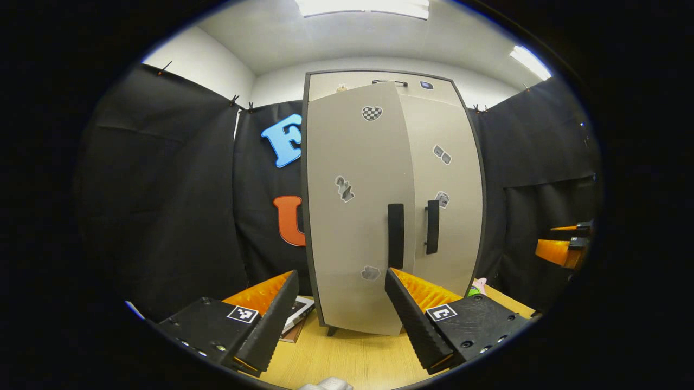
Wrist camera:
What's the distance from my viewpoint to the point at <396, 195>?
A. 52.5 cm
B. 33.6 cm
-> B
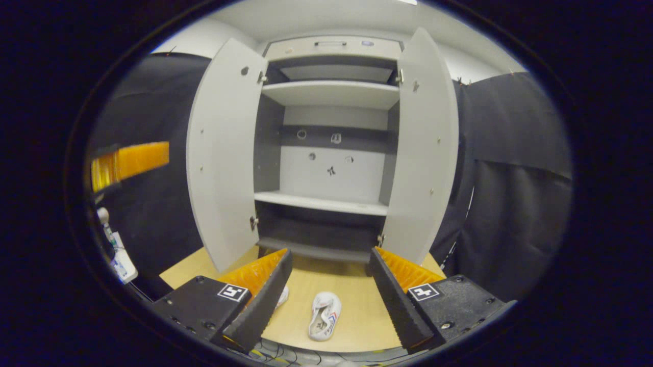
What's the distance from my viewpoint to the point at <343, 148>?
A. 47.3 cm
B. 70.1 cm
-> B
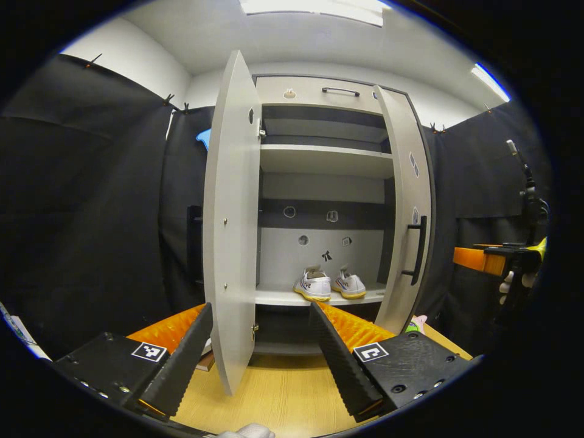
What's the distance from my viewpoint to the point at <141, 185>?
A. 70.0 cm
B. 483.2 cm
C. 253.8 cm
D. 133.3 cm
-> A
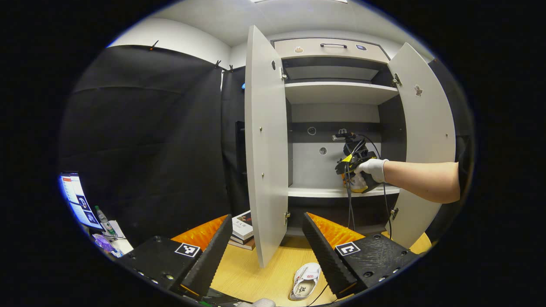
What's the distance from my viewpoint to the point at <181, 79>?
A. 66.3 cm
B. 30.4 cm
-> A
